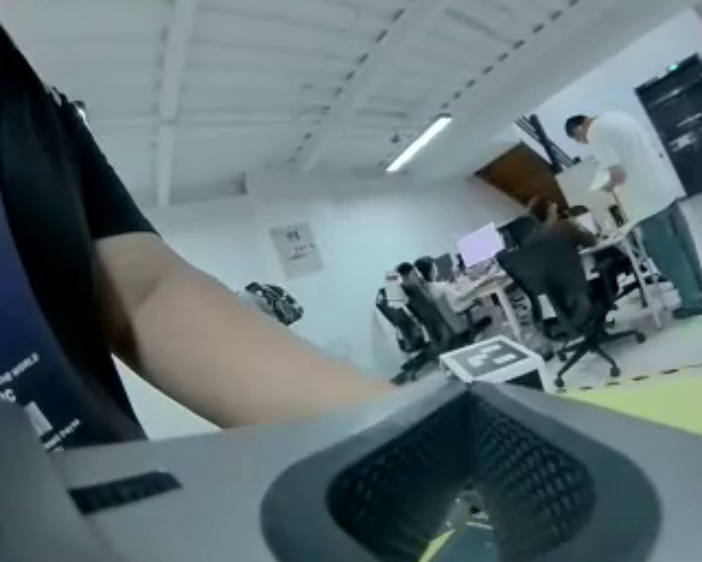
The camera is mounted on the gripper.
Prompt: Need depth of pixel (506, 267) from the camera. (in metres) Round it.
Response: 2.0

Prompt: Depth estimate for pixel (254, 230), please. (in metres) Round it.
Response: 4.0

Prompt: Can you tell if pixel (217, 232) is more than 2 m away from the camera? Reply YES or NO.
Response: YES.

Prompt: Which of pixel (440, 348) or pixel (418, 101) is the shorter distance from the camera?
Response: pixel (440, 348)

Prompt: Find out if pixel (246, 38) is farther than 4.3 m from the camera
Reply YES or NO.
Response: NO.

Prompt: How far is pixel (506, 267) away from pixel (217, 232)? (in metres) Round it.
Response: 3.1

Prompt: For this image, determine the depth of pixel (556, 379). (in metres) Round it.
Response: 1.9

